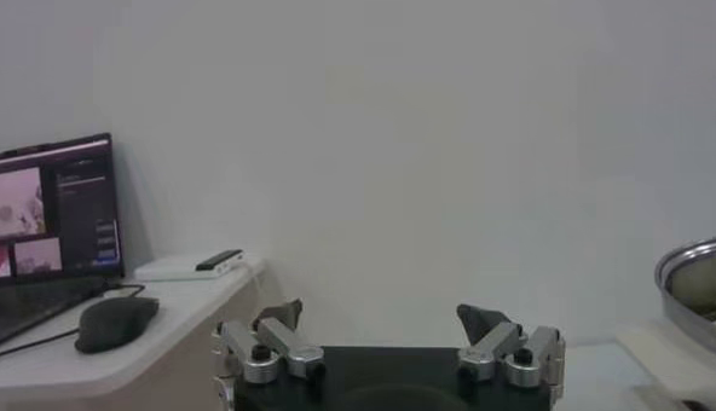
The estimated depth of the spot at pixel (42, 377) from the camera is 37.8 cm.
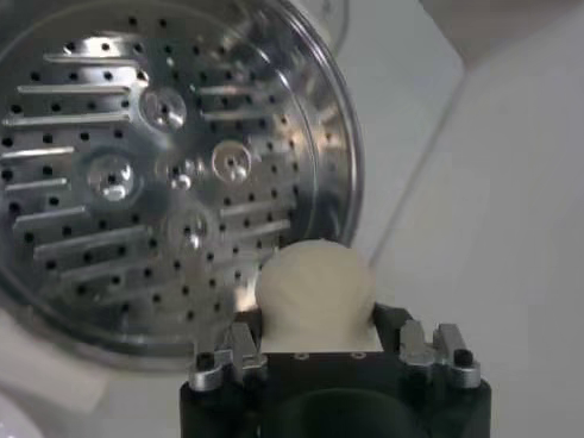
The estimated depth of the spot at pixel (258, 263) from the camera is 37.0 cm.
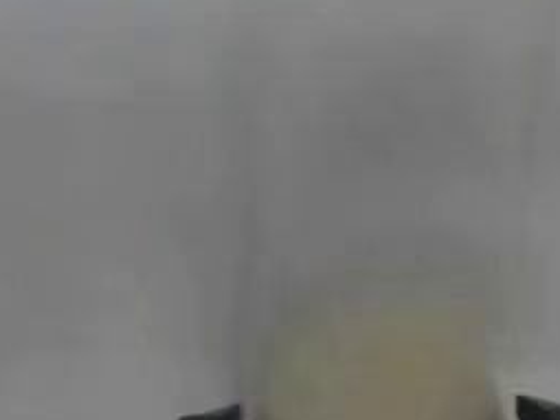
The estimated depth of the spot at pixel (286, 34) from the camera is 22.7 cm.
